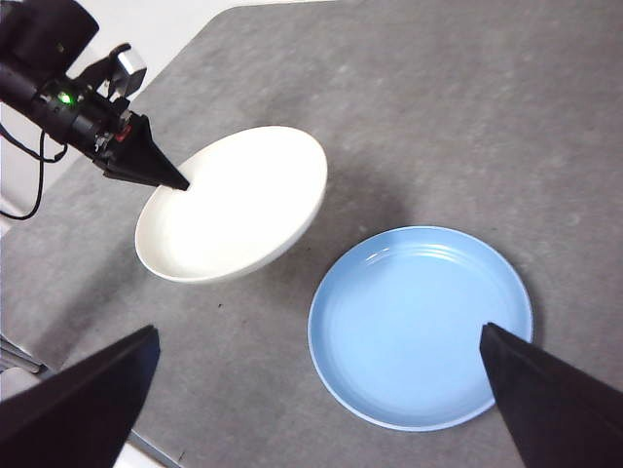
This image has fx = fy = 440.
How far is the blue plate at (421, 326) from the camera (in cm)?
40.9
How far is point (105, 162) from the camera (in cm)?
40.2
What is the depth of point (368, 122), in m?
0.608
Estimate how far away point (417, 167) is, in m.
0.531
